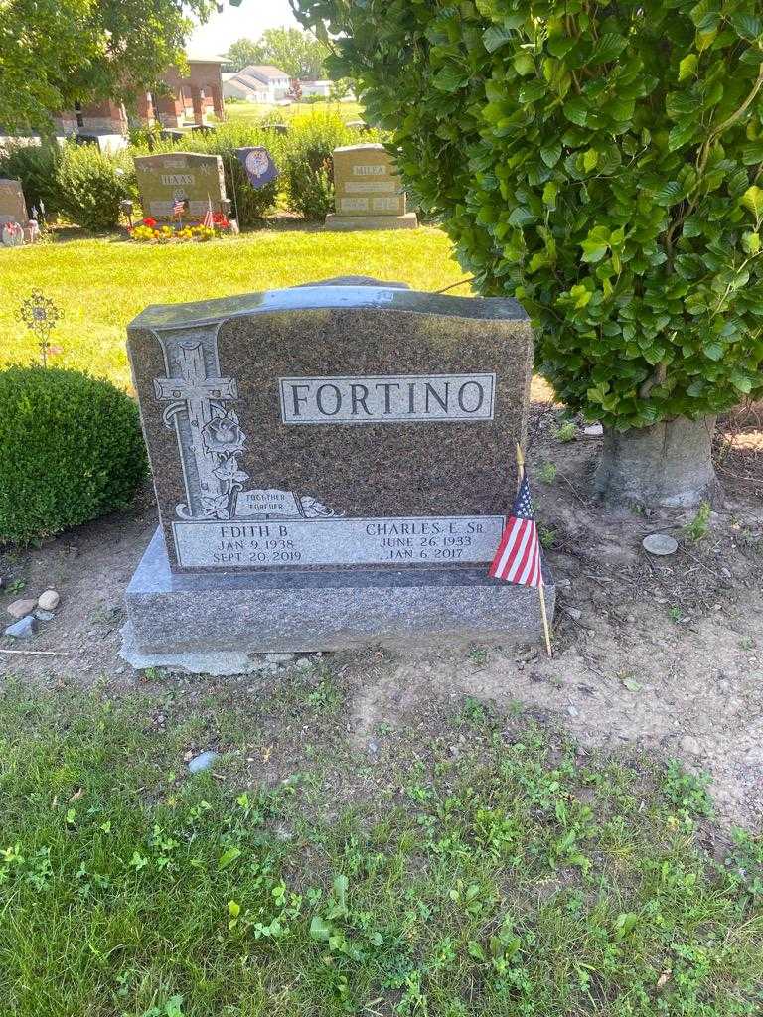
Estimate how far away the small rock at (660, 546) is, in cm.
383.6
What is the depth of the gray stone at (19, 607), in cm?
376.4
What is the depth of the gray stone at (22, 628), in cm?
362.5
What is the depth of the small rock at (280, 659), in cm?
338.1
